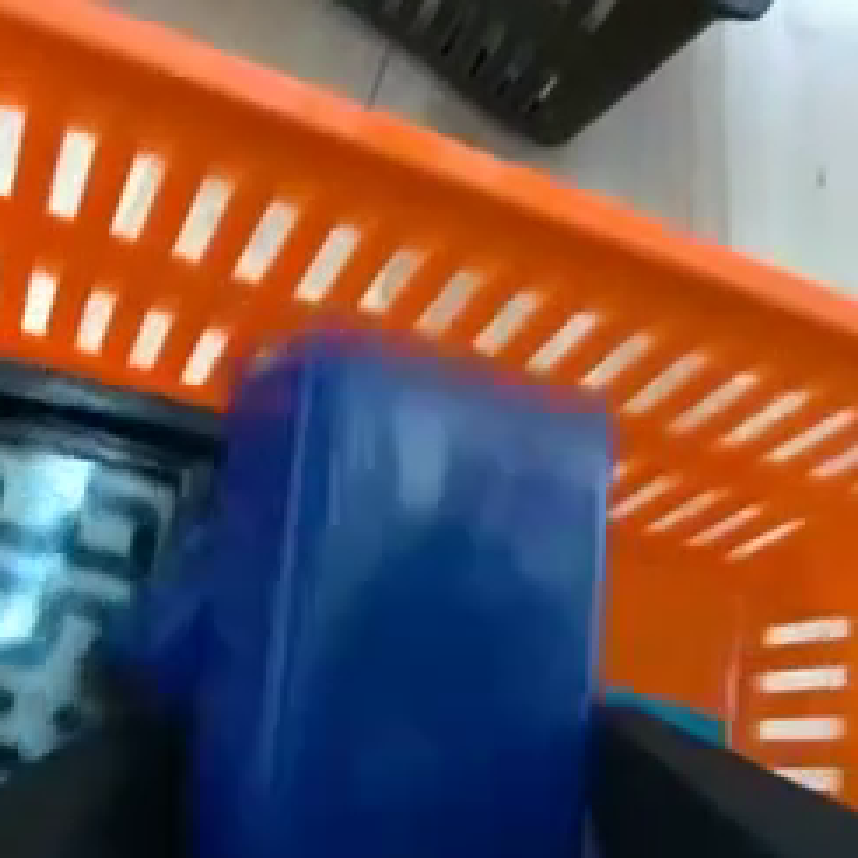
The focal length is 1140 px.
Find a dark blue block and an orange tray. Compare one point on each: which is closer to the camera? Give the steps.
Dark blue block: at (397, 733), depth ≈ 9.1 cm
Orange tray: at (26, 169), depth ≈ 12.4 cm
Compare the depths: 9.1 < 12.4
Closer: dark blue block
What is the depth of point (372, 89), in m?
0.228
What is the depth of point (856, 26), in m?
0.309
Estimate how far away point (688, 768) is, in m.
0.089
